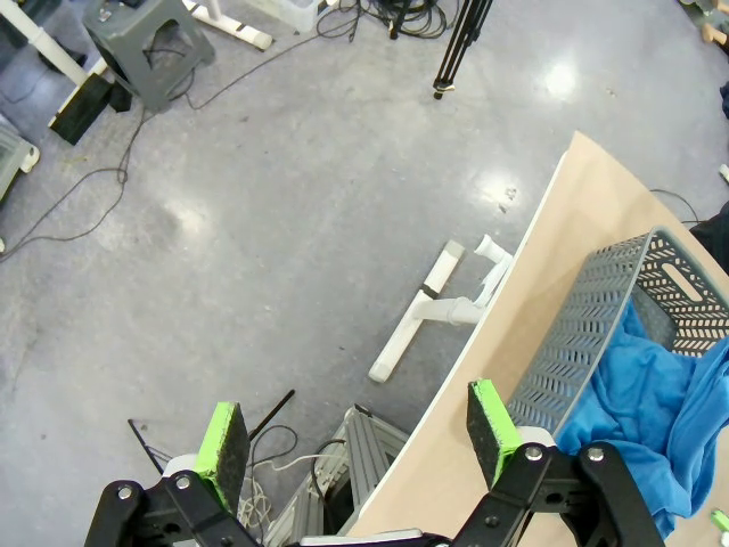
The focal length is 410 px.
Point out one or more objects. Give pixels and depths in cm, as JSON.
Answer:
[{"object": "floor", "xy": [229, 228], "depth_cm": 128.9}, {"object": "basket", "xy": [592, 331], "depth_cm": 36.0}]

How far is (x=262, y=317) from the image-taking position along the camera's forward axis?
1.285 m

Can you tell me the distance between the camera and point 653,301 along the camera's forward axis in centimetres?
46.8

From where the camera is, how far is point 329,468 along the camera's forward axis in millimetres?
1169

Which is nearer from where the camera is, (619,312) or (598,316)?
(619,312)

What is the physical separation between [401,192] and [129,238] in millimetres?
948

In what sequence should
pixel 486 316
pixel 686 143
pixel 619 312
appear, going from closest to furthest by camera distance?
pixel 619 312 → pixel 486 316 → pixel 686 143

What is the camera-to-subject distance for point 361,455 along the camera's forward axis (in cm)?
84.8

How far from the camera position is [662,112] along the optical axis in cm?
147.0

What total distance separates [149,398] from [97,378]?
8.81 inches

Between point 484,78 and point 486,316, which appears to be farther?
point 484,78

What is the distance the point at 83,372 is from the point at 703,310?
1690mm

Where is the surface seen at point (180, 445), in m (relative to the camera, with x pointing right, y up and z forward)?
(-0.629, -0.571, 1.241)

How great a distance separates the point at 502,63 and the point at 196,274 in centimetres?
137.7

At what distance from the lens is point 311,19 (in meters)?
1.301

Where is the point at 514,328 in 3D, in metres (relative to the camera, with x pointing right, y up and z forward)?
(0.174, -0.058, 0.452)

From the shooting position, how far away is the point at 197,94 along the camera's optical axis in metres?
1.304

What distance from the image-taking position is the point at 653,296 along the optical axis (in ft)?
1.518
